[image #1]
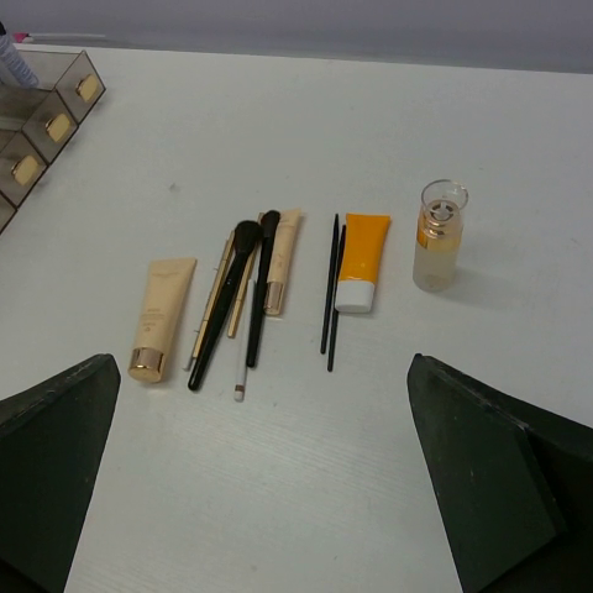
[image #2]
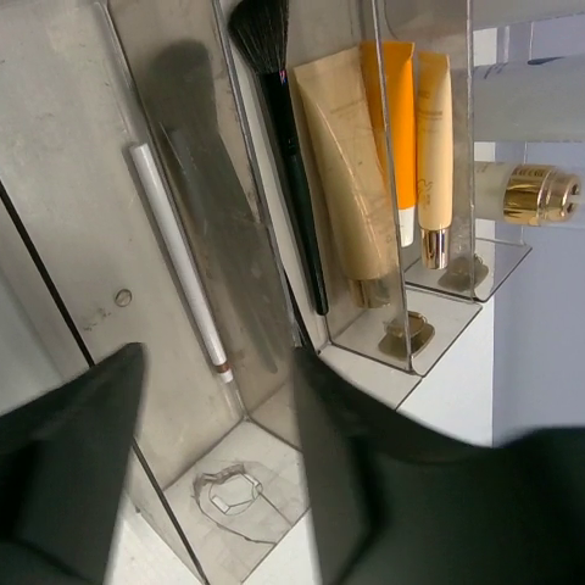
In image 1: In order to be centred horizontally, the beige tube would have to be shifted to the right.
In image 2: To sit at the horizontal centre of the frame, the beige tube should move left.
